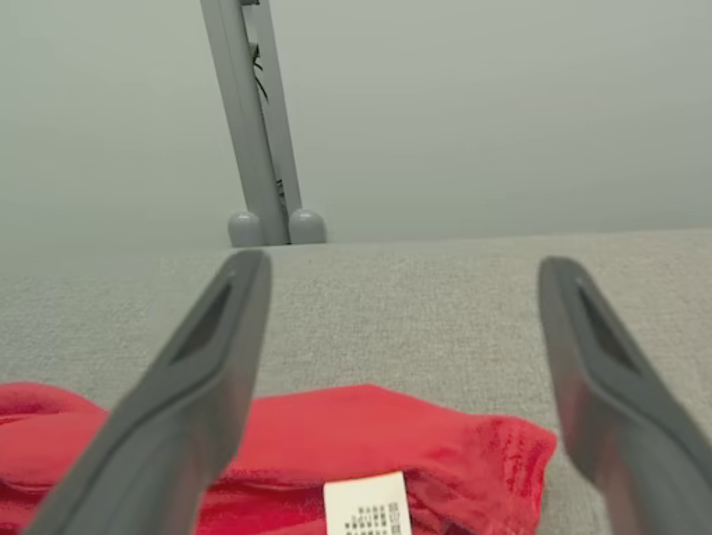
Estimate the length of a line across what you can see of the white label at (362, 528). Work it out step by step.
Real span ≈ 2.5 cm
Endpoints: (326, 534), (409, 522)
Apparent span = sqrt((409 - 326)^2 + (534 - 522)^2) = 84 px
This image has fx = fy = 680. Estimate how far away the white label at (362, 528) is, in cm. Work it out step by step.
Distance from the camera = focal length * real span / apparent span = 680 * 2.5 / 84 = 20.2 cm
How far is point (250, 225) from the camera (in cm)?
77.5
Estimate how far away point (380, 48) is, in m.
0.66
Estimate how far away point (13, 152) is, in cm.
75.1
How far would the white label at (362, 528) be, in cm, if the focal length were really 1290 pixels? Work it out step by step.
Distance from the camera = focal length * real span / apparent span = 1290 * 2.5 / 84 = 38.4 cm
